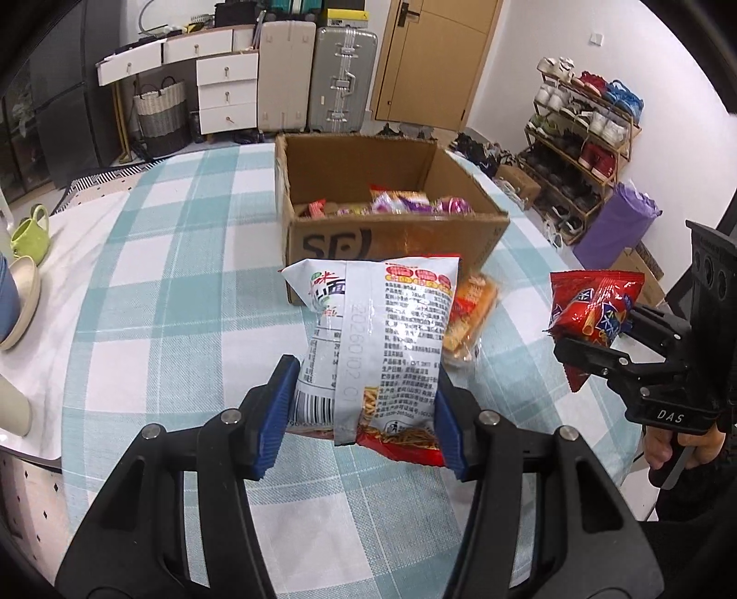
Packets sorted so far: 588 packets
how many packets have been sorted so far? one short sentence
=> So far 588 packets have been sorted.
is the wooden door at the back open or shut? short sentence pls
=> The wooden door is shut.
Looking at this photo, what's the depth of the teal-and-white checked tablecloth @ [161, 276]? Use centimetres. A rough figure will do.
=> 30
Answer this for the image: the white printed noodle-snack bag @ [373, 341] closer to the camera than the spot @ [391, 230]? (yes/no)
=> yes
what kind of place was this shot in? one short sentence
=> It looks like a room in a home, with suitcases, drawers and a shoe rack.
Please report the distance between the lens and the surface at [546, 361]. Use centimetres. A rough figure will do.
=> 32
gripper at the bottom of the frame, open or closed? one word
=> Open
